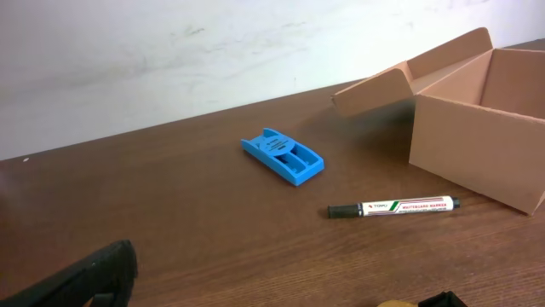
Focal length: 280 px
Q: Need to know the nearer one: pixel 86,14 or pixel 505,226.
A: Pixel 505,226.
Q: Need to know the nearer one: pixel 445,207 or pixel 13,161.
A: Pixel 445,207.
Q: Need to know the nearer one: pixel 417,228 or pixel 95,37.
A: Pixel 417,228.
